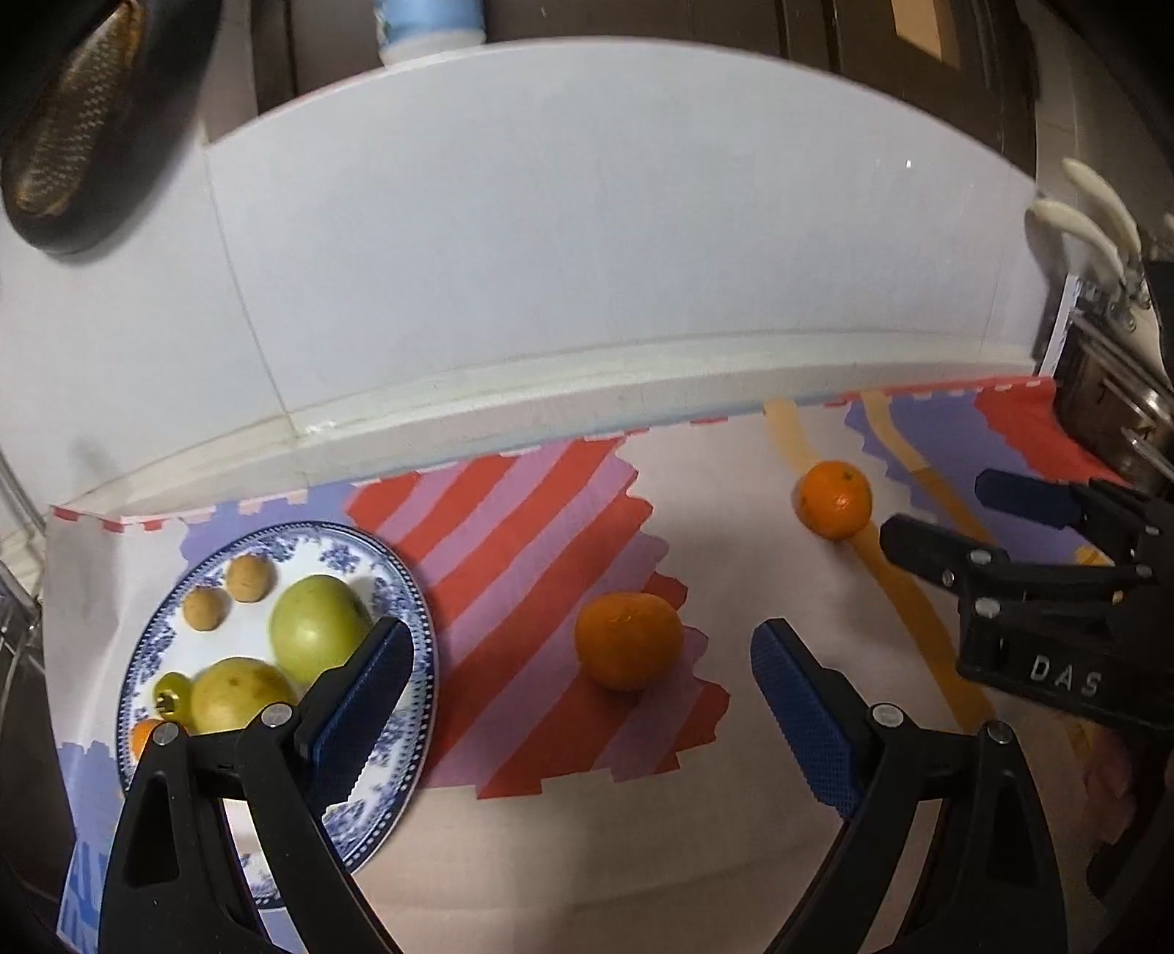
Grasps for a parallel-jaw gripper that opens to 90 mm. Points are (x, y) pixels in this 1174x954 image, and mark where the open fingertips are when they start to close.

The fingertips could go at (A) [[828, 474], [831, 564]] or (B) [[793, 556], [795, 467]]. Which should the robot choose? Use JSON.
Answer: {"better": "A", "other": "slips"}

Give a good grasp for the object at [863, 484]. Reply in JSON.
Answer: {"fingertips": [[772, 506], [886, 528]]}

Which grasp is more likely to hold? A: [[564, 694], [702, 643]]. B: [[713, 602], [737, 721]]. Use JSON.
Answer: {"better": "A", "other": "misses"}

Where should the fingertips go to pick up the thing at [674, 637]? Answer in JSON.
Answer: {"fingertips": [[590, 746], [626, 578]]}

